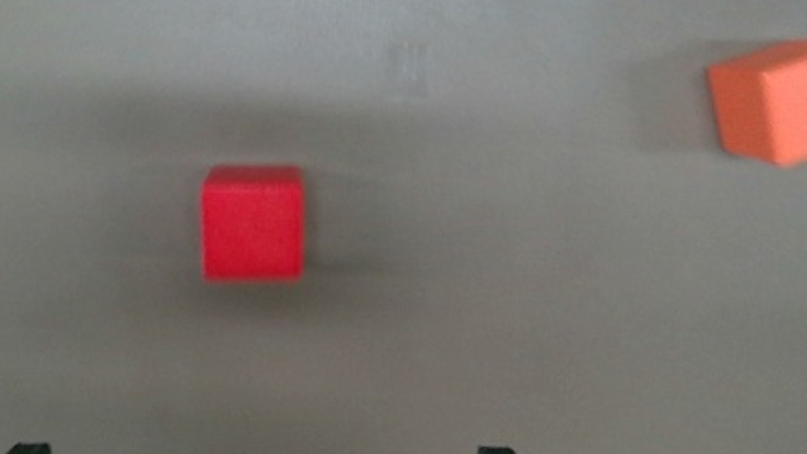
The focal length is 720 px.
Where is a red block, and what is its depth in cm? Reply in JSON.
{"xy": [255, 202], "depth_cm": 35.3}
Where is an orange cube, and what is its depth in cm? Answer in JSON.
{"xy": [794, 99], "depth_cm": 34.9}
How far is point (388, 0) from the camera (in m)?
0.38
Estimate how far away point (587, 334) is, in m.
0.42
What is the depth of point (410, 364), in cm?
42.6
